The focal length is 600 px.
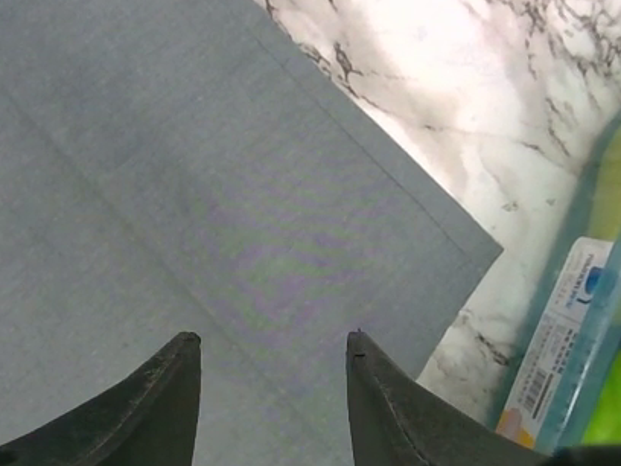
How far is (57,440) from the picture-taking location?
79mm

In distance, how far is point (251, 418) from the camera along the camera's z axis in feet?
0.888

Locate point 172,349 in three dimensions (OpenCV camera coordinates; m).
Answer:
(-0.030, 0.026, 0.130)

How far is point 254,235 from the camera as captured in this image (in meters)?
0.264

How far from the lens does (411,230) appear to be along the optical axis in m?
0.277

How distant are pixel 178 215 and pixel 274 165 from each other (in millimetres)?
47

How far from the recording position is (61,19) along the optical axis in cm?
24.0

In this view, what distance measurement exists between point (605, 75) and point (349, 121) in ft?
0.417

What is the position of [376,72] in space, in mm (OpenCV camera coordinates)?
(29, -70, 267)

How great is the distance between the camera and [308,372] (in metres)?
0.274

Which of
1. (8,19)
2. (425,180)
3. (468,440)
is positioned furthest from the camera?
(425,180)

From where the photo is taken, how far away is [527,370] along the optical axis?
26.1 cm

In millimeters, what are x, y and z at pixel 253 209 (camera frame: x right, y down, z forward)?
(-25, -10, 262)

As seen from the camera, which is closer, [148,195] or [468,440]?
[468,440]

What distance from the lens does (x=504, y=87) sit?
28.0 centimetres

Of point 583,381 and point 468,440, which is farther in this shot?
point 583,381

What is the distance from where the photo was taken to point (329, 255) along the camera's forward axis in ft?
0.889

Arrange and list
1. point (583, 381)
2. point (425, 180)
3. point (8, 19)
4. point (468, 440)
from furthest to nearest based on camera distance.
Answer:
point (425, 180) → point (8, 19) → point (583, 381) → point (468, 440)

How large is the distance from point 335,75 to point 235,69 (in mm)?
44

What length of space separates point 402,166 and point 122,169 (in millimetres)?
123

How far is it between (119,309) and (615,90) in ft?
0.827

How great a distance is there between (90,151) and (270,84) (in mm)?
80
